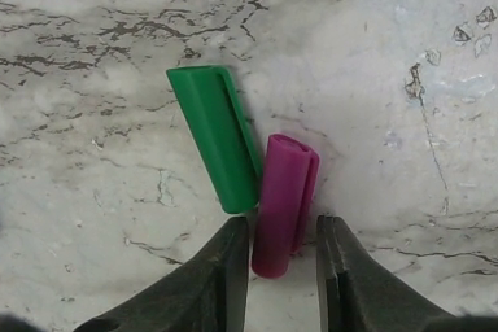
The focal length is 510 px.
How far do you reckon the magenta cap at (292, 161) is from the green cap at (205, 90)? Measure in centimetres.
2.8 cm
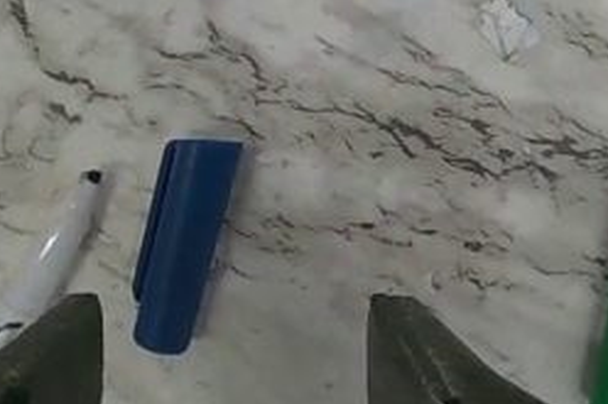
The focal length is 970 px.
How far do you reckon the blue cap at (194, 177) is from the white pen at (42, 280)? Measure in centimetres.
4.2 cm
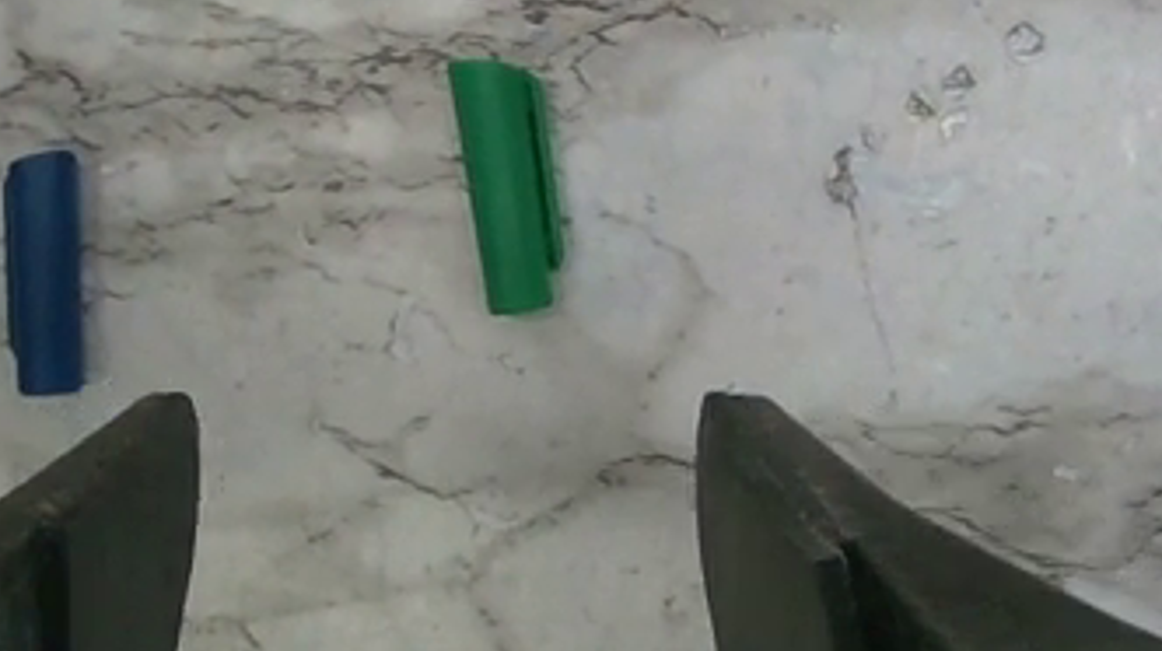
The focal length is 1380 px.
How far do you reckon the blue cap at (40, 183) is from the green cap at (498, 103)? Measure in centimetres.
8.0 cm
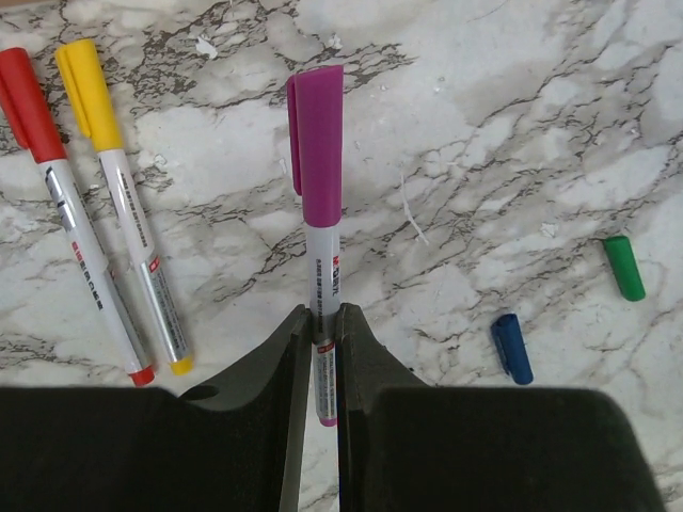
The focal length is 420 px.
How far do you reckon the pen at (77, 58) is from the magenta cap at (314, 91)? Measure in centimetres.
11.5 cm
